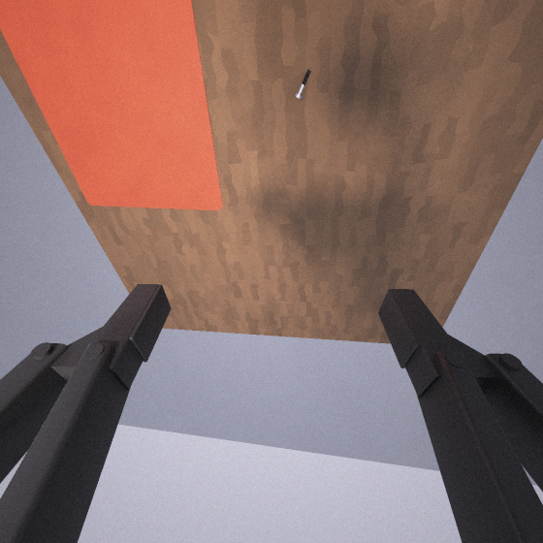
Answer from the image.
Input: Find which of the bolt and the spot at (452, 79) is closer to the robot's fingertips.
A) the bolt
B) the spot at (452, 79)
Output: A
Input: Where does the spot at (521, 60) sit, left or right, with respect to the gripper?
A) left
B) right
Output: B
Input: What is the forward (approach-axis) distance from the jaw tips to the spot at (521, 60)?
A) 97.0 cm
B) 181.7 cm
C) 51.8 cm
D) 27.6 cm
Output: D
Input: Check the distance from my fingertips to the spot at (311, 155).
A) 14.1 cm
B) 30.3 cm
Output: B
